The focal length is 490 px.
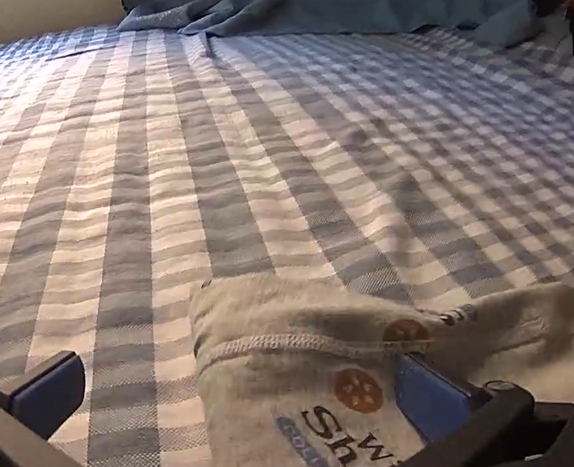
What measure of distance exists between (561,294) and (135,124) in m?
0.404

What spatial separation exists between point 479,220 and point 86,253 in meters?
0.247

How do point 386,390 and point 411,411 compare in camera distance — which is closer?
point 411,411

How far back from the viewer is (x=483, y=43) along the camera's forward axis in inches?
31.19

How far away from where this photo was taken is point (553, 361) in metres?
0.173

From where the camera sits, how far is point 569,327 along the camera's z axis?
0.583 ft

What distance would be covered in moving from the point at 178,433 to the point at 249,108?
0.378 metres

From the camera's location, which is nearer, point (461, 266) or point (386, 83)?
point (461, 266)

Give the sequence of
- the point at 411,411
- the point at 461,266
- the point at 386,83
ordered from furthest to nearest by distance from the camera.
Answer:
the point at 386,83 → the point at 461,266 → the point at 411,411

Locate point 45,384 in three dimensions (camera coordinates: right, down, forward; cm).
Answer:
(-6.0, 3.8, 10.7)

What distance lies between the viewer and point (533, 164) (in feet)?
1.263

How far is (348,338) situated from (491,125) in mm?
374

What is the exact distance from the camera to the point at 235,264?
0.265 m

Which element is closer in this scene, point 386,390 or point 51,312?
point 386,390

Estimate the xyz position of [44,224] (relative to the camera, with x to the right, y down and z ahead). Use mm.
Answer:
(-163, -7, 301)

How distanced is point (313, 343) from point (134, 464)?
0.079 meters

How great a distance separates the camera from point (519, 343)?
17.8 cm

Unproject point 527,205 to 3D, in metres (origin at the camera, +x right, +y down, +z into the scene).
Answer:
(0.173, -0.020, 0.321)

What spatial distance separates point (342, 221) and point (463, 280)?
0.087 m

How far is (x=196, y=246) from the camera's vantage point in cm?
28.1

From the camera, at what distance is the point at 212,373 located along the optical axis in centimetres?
16.9

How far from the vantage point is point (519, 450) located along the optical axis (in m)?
0.085

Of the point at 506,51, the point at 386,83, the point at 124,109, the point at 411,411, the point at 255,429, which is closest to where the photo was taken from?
the point at 411,411
